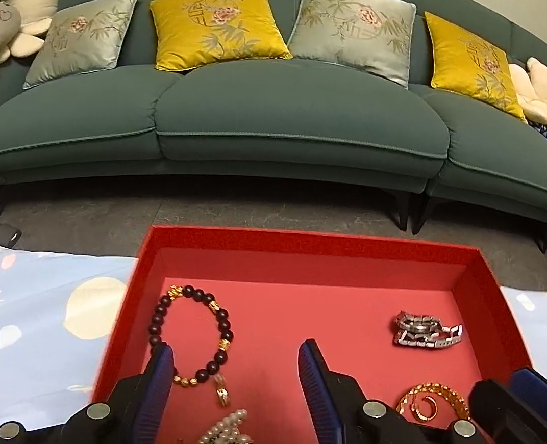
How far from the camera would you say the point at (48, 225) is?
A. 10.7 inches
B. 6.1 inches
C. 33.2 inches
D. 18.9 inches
C. 33.2 inches
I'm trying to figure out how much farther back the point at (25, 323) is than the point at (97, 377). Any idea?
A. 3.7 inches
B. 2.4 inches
B. 2.4 inches
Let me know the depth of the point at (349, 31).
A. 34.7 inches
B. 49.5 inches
A. 34.7 inches
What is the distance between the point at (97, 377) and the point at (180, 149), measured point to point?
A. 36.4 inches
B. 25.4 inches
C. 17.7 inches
B. 25.4 inches
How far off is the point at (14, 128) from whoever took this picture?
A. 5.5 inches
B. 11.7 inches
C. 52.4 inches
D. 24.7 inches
D. 24.7 inches
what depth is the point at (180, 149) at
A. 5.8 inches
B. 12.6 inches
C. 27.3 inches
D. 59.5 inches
C. 27.3 inches
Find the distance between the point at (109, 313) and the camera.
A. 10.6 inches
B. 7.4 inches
B. 7.4 inches
